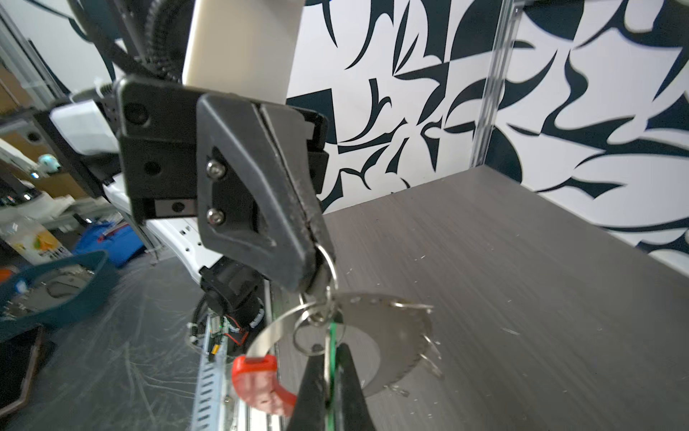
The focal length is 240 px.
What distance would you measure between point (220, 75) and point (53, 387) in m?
0.62

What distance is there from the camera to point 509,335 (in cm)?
38.1

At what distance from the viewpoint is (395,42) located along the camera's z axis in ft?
1.91

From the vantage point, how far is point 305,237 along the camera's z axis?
7.0cm

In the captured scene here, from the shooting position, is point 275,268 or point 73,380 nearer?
point 275,268

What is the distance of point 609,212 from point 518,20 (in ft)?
1.56

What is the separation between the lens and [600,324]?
1.231ft

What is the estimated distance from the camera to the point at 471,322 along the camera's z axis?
0.41 meters

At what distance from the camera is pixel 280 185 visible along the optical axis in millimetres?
80

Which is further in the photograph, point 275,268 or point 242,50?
point 242,50

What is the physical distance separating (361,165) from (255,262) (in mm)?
675

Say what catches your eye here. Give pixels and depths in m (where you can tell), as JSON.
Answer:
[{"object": "small split ring", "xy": [332, 266]}, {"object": "flat silver keyring", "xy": [391, 336]}, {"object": "green key", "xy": [333, 357], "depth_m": 0.082}, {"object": "red sleeve", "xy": [258, 380]}]

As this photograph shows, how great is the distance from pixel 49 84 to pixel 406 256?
77.0 cm

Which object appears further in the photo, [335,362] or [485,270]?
[485,270]

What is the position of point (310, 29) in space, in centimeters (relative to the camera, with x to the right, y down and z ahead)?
(-3.9, -38.4, 52.3)

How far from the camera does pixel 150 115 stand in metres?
0.09

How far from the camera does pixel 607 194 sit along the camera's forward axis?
0.52 m

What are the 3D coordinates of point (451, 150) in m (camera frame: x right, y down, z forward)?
(0.405, -0.208, 0.791)
